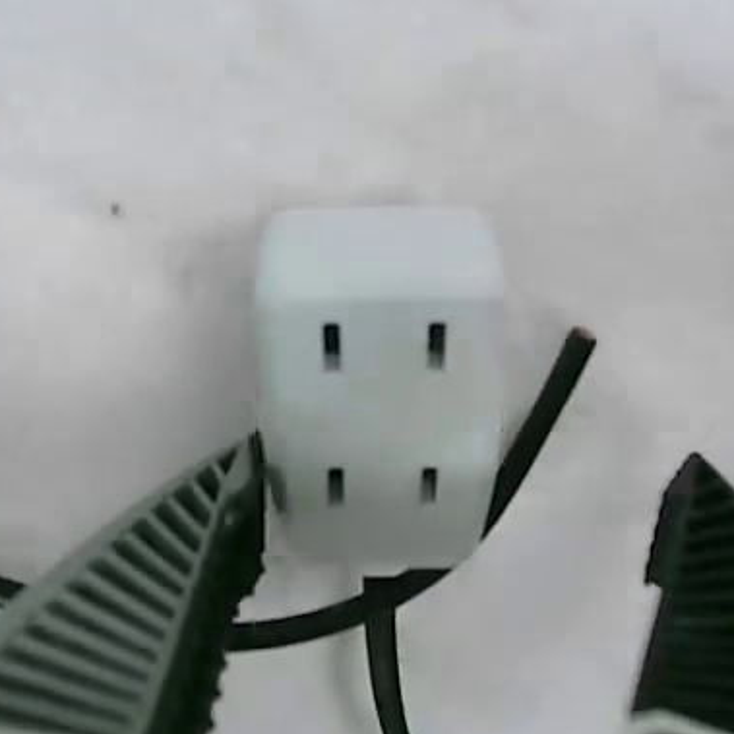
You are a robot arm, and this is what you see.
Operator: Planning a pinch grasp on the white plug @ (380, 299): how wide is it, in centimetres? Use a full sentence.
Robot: The white plug @ (380, 299) is roughly 3.1 centimetres across.
